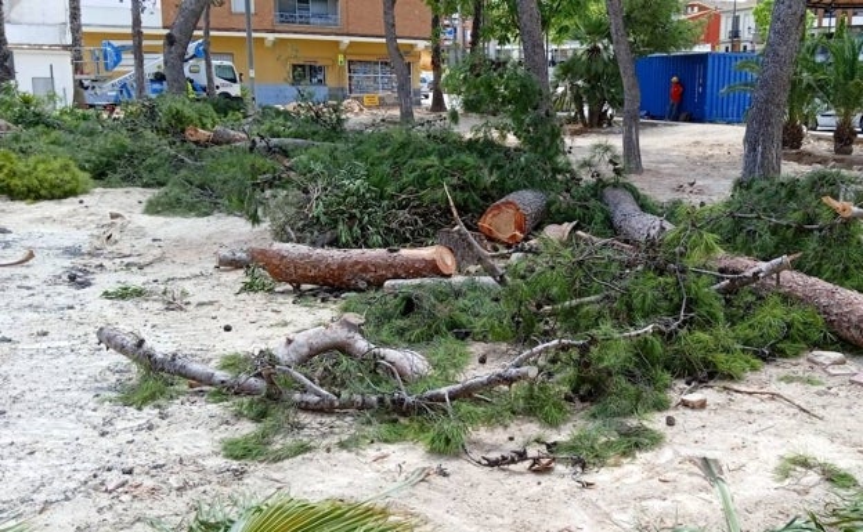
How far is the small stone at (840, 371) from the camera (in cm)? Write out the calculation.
Endpoints: (823, 368), (860, 371)
Actual size: about 21.6 cm
Size in the image = sqrt((860 - 823)^2 + (371 - 368)^2) = 37 px
Focal length: about 900 px
Distance = focal length * actual size / size in the image = 900 * 21.6 / 37 = 525.4 cm
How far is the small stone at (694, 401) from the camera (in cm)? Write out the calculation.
Endpoints: (679, 400), (707, 402)
Actual size: about 14.9 cm
Size in the image = sqrt((707 - 679)^2 + (402 - 400)^2) = 28 px
Distance = focal length * actual size / size in the image = 900 * 14.9 / 28 = 478.9 cm
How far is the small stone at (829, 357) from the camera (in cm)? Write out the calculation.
Endpoints: (807, 357), (846, 360)
Actual size: about 23.7 cm
Size in the image = sqrt((846 - 807)^2 + (360 - 357)^2) = 39 px
Distance = focal length * actual size / size in the image = 900 * 23.7 / 39 = 546.9 cm
